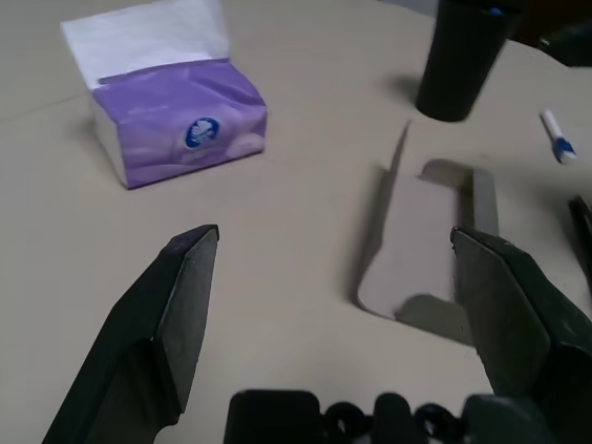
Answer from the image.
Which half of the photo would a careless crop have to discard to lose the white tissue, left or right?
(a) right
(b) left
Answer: b
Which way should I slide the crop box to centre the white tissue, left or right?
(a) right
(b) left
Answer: b
